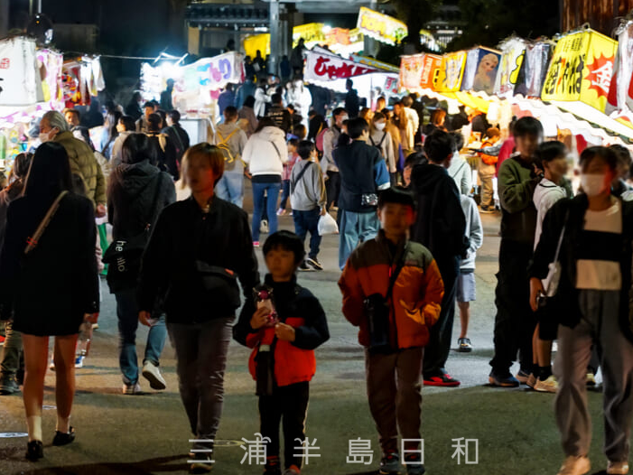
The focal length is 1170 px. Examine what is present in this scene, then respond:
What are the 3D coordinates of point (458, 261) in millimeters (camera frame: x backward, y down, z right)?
(-9544, 195, 1161)

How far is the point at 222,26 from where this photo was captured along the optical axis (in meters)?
49.5

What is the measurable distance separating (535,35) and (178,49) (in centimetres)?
1849

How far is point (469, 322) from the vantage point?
12.9m

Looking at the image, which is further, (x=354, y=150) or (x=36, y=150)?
(x=354, y=150)

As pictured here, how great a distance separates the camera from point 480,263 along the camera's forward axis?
17.2 meters

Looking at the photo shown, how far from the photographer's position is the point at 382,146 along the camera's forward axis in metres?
20.2

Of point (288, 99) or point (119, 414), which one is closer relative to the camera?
point (119, 414)

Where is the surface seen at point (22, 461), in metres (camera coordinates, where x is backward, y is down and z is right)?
(-7.29, 1.38, -1.82)

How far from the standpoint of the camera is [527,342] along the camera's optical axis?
31.7 ft

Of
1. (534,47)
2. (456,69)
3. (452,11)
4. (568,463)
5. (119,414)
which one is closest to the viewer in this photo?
(568,463)

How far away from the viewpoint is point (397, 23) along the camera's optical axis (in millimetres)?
35564

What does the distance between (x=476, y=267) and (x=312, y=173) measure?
9.41ft

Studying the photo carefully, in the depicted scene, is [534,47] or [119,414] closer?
[119,414]

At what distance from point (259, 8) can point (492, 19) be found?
18637 mm

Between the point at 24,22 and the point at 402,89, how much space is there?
18258mm

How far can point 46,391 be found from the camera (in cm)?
975

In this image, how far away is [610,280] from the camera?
6740 mm

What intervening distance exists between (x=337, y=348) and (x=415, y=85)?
10131mm

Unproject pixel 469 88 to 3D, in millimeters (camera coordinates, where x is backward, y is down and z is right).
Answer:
(-17270, -2224, 2271)

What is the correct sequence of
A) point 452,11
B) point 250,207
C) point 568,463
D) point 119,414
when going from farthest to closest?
point 452,11, point 250,207, point 119,414, point 568,463

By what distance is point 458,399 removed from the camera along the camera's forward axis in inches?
360

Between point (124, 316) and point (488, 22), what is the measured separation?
23.9 meters
